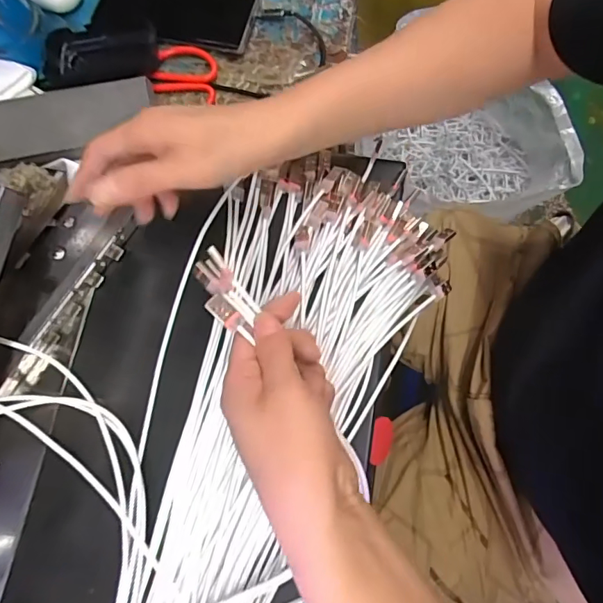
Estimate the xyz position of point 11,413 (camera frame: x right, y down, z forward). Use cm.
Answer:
(-21.3, 7.9, 39.6)

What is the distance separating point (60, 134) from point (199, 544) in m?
0.346

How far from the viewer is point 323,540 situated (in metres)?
0.257

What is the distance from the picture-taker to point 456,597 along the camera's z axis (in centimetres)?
48.7

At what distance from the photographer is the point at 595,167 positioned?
1.221 metres

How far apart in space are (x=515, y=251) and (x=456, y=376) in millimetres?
163

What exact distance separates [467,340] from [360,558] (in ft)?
1.093

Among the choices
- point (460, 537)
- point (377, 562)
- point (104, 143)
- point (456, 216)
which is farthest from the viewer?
point (456, 216)

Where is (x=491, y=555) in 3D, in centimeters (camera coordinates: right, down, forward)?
(19.7, 25.3, 48.5)

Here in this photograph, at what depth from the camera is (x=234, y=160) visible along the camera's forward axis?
0.327 metres

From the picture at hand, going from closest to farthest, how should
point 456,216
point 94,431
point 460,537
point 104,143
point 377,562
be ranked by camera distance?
point 377,562, point 104,143, point 94,431, point 460,537, point 456,216

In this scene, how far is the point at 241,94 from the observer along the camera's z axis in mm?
440

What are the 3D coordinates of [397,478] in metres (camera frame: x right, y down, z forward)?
(0.113, 0.196, 0.546)

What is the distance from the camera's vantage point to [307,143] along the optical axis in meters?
0.337

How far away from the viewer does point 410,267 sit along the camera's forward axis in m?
0.392

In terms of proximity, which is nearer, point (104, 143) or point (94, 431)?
point (104, 143)

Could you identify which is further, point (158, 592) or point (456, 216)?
point (456, 216)

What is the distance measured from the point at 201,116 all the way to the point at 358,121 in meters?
0.115

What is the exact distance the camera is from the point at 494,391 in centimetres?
48.2

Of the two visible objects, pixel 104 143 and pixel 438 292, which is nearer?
pixel 104 143

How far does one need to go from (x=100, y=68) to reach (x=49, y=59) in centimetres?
4.3

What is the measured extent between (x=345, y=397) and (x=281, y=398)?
11.1 cm

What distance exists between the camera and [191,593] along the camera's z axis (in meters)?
0.367
